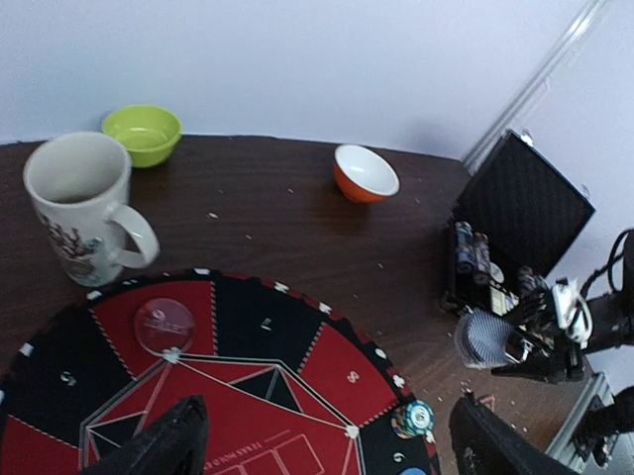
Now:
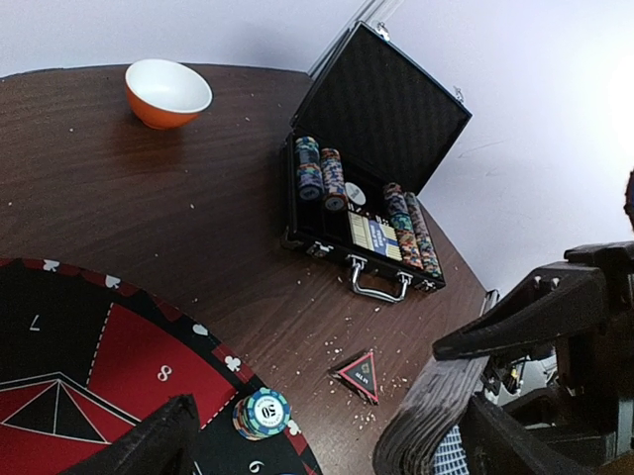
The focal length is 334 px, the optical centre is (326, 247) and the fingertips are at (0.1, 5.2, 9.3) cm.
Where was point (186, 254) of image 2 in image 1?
[375, 299]
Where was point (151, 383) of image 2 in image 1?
[342, 381]
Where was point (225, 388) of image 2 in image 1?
[390, 397]
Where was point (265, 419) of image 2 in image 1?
[417, 421]
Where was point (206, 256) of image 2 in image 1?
[388, 303]
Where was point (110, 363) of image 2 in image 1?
[316, 362]
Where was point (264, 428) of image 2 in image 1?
[415, 428]
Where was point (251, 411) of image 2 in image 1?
[408, 413]
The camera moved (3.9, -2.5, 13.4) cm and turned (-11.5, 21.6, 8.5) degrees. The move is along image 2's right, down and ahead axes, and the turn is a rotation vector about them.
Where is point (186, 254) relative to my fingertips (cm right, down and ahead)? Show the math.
Match in image 1: (375, 299)
Lens distortion: too large to triangulate
Estimated depth ≈ 31.5 cm
Right of the camera ≈ -14.1 cm
Down from the camera ≈ 0.8 cm
From the fingertips = (right, down, depth) - fingertips = (-14.1, 0.8, 31.5) - (0.1, 5.2, 9.3) = (-14.2, -4.4, 22.2) cm
Would closing now pinch that exact spot? no
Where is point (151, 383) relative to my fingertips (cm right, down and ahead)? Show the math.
Match in image 1: (342, 381)
Lens distortion: too large to triangulate
Estimated depth ≈ 22.6 cm
Right of the camera ≈ -14.0 cm
Down from the camera ≈ 10.9 cm
From the fingertips = (right, down, depth) - fingertips = (-14.0, 10.9, 22.6) - (0.1, 5.2, 9.3) = (-14.1, 5.7, 13.3) cm
Would closing now pinch that exact spot? no
